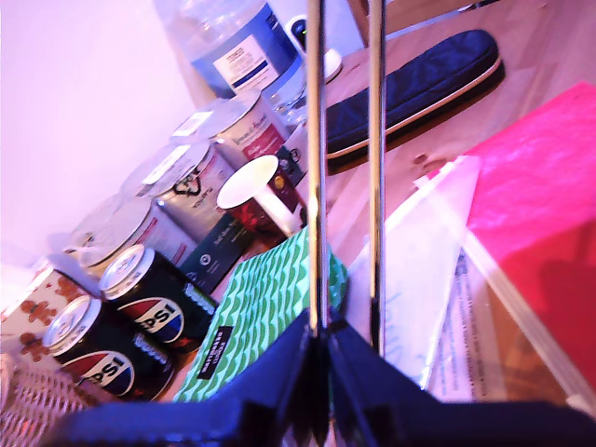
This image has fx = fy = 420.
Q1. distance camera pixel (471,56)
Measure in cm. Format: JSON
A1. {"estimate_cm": 44.8}

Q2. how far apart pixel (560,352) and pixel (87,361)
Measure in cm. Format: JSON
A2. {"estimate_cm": 36.5}

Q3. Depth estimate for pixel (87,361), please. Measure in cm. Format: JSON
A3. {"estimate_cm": 37.4}

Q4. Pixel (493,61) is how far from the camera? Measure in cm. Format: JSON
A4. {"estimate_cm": 44.6}

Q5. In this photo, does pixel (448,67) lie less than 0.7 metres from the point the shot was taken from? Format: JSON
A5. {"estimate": true}

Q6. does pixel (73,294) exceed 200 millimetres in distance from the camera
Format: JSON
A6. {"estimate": true}

